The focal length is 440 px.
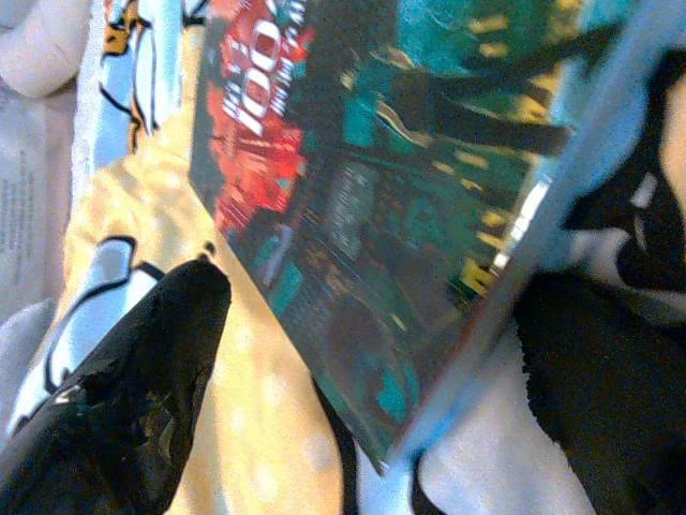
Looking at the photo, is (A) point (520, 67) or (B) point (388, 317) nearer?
(A) point (520, 67)

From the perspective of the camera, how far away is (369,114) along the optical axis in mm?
104

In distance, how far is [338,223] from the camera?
0.114 meters

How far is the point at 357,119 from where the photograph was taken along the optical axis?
10.8 centimetres

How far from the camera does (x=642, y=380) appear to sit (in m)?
0.064

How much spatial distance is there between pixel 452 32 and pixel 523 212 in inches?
1.52

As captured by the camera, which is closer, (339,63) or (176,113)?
(339,63)

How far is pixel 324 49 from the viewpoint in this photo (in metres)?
0.121

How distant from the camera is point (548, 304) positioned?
0.255 feet

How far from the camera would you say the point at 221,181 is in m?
0.187

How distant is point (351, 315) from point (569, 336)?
5.0 centimetres

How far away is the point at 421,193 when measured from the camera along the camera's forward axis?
89 millimetres

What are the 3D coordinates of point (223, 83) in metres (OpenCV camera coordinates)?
(-0.052, -0.074, 0.187)

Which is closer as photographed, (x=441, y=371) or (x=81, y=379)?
(x=81, y=379)

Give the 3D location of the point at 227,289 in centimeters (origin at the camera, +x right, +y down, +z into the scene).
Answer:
(-2.6, 0.8, 9.7)

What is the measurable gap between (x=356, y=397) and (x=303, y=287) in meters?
0.036

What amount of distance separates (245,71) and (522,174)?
13.0 centimetres

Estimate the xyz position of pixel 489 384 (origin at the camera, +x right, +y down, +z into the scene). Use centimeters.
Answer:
(3.2, 2.9, 9.4)

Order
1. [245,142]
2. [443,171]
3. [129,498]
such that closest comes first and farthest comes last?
[129,498]
[443,171]
[245,142]

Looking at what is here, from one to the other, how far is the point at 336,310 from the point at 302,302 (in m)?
0.017

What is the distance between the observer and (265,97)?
15.3cm

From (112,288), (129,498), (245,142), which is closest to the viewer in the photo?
(129,498)

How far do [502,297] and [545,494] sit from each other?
3.9 centimetres
